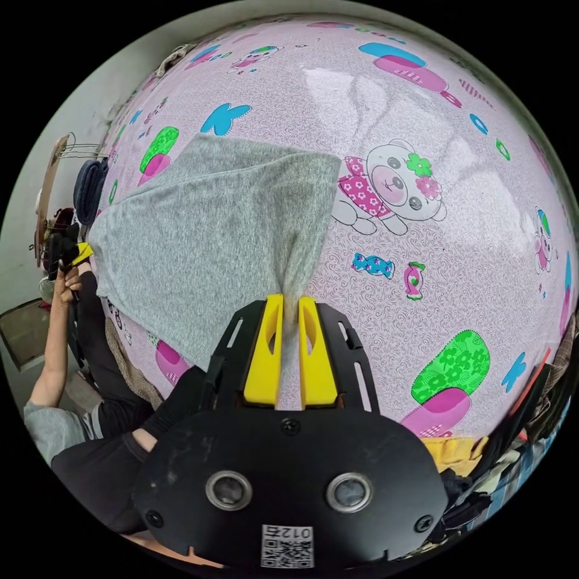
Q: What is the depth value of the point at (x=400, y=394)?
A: 25.5 cm.
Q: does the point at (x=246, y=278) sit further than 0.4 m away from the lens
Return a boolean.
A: False
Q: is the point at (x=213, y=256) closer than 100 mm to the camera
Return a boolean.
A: False
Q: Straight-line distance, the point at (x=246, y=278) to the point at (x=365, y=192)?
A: 23.4 cm.
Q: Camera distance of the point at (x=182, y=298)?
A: 32.2 cm.
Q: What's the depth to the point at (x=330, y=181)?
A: 19.3 cm.
